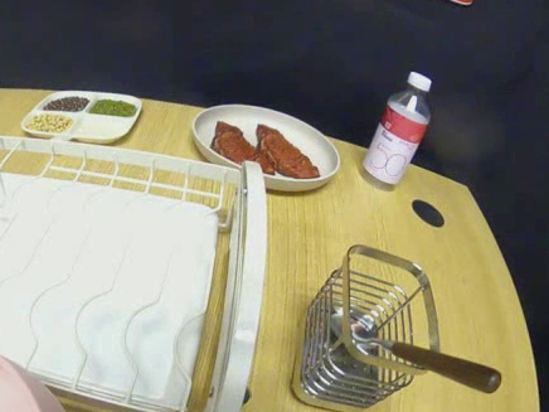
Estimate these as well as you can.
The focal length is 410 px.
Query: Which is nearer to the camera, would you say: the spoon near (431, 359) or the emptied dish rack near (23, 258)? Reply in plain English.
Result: The spoon is closest.
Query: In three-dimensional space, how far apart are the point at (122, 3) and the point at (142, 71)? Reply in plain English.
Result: 0.148 m or so.
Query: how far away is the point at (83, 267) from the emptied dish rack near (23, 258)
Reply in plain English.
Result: About 0.055 m, straight-line.
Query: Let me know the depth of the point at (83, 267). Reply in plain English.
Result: Approximately 0.307 m.
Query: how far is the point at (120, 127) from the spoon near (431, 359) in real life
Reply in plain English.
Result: ~0.467 m
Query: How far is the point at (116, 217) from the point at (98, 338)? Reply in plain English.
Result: The distance is about 0.145 m.
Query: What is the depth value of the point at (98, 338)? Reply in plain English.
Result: I'd say 0.259 m.
